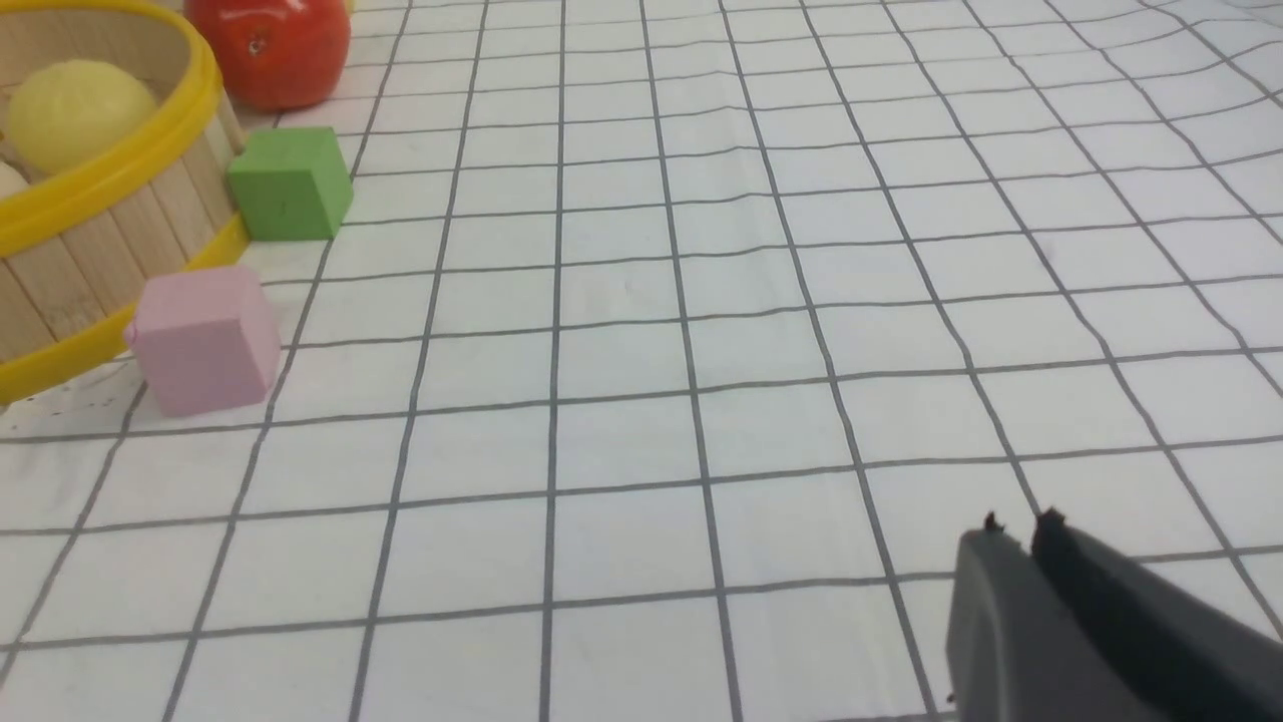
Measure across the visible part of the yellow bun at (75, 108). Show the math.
Actual size ≈ 5.4 cm
Endpoints: (14, 147), (130, 74)
Apparent size = √((130 − 14)² + (147 − 74)²) = 137 px
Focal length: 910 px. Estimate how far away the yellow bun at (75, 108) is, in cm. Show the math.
Distance = focal length × actual size / apparent size = 910 × 5.4 / 137 = 35.9 cm
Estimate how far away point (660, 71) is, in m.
0.494
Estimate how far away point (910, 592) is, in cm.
24.9
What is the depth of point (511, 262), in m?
0.372
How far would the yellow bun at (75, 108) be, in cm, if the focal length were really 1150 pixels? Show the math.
Distance = focal length × actual size / apparent size = 1150 × 5.4 / 137 = 45.3 cm
